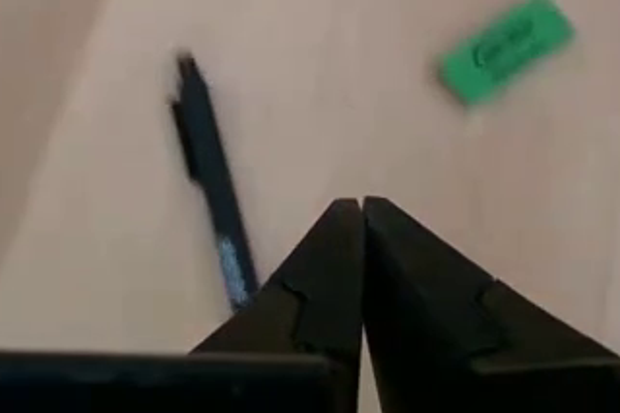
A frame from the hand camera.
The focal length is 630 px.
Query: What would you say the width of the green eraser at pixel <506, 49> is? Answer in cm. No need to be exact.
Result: The green eraser at pixel <506, 49>: about 2 cm.
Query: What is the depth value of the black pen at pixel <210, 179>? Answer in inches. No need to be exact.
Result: Around 8 in.
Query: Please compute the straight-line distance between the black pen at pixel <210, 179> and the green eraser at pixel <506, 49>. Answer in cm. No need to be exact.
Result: roughly 11 cm
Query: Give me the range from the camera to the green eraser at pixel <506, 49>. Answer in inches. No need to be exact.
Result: The depth is 9 in.
